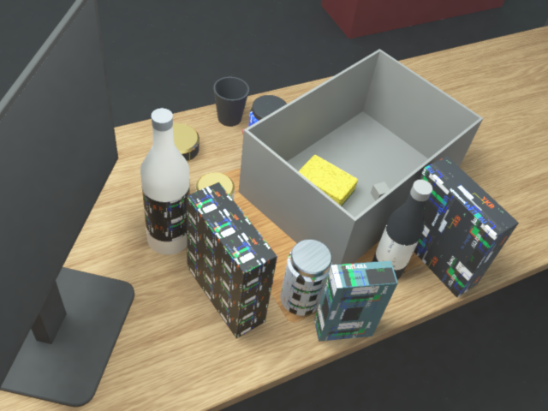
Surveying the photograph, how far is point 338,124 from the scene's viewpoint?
4.398 ft

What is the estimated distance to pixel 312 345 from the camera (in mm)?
1021

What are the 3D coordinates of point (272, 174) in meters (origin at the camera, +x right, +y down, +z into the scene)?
(-0.002, -0.055, 1.084)

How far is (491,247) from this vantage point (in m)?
0.993

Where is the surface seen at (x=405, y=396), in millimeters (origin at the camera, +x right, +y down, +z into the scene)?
(346, 504, 1614)

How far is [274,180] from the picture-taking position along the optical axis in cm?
109.0

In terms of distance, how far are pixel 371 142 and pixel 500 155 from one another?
0.293m

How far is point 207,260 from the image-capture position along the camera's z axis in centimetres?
97.6

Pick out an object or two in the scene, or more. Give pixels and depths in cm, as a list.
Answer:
- monitor (28, 236): 77.6 cm
- sponge (330, 179): 120.3 cm
- cube (379, 190): 121.0 cm
- cup (230, 108): 127.0 cm

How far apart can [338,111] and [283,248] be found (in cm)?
34.3

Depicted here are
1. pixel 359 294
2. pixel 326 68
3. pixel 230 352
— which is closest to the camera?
pixel 359 294

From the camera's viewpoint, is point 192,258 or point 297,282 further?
point 192,258

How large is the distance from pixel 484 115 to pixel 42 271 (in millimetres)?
1041

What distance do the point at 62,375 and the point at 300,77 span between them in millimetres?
1680

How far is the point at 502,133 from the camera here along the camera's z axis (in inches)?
55.08

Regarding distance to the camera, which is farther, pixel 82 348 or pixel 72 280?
pixel 72 280

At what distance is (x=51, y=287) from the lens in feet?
2.919

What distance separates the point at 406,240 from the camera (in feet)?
3.323
